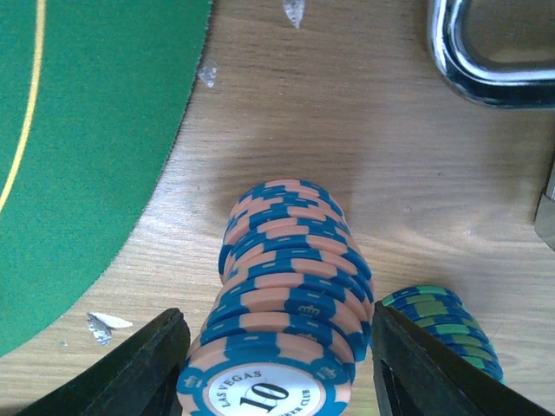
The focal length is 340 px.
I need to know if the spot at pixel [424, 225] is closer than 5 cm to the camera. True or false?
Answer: false
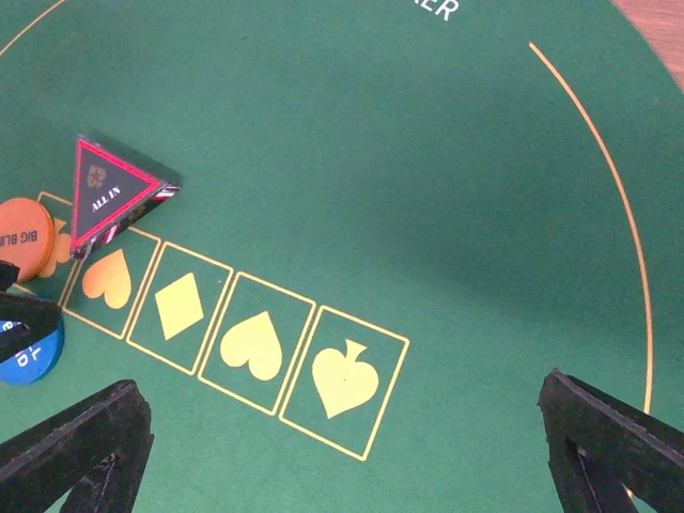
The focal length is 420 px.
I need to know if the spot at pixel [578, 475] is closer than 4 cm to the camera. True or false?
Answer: false
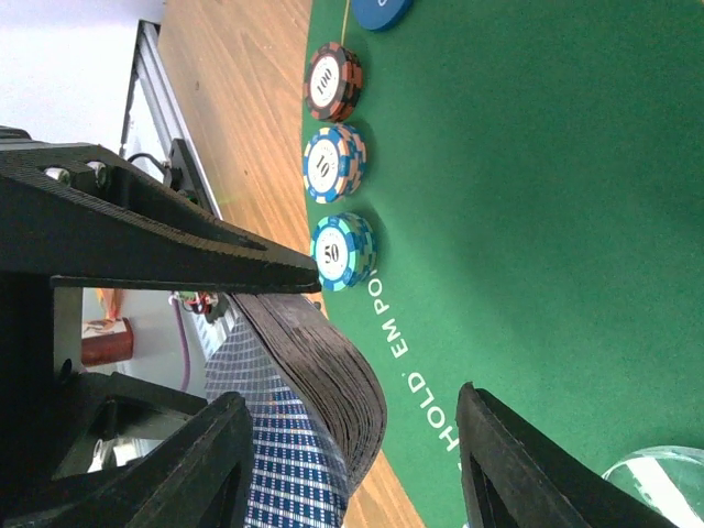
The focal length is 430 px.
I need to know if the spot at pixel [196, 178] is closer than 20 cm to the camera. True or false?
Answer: false
